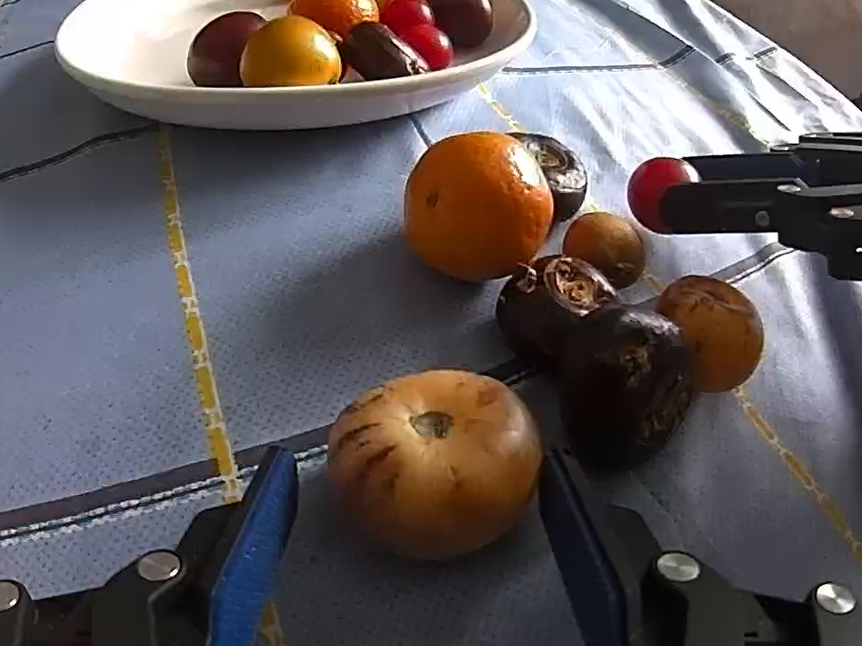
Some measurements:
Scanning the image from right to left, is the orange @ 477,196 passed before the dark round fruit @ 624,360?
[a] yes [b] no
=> [b]
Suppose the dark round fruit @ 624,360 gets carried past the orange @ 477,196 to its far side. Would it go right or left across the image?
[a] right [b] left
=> [b]
